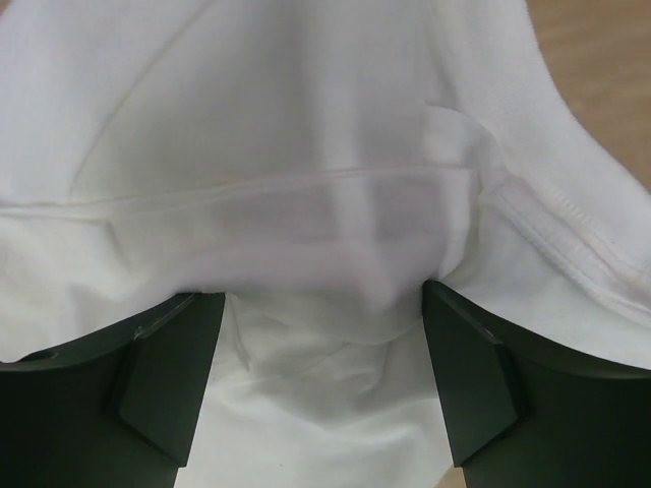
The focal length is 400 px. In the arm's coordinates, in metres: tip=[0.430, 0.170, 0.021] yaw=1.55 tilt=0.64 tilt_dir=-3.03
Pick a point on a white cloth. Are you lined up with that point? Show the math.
White cloth: pixel (308, 158)
Going straight down, the gripper lands at: (319, 291)
Offset right in the image: about -0.004 m
Offset up in the image: about 0.049 m
Image right, in the arm's axes = (cos(yaw), sin(yaw)) = (cos(1.55), sin(1.55)) = (0.021, 1.000)
Image up, in the arm's axes = (-sin(yaw), cos(yaw)) = (-1.000, 0.021)
Move = offset right * image right + offset up * image up = -0.004 * (0.021, 1.000) + 0.049 * (-1.000, 0.021) = (-0.049, -0.003) m
Target = tip + move = (0.430, 0.170) + (-0.049, -0.003) = (0.381, 0.167) m
Length of the move = sqrt((-0.049)^2 + (-0.003)^2) = 0.049 m
Lined up (within 0.02 m)? 0.049 >= 0.02, so no
